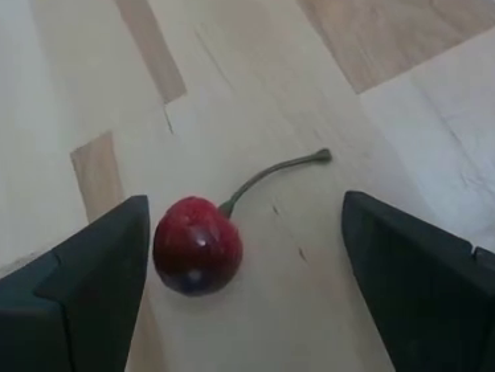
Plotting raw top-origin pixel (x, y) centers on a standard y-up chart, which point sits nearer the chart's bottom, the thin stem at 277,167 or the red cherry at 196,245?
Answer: the thin stem
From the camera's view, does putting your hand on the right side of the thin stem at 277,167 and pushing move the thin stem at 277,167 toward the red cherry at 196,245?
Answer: yes
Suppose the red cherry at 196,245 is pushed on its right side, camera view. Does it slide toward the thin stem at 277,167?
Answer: no
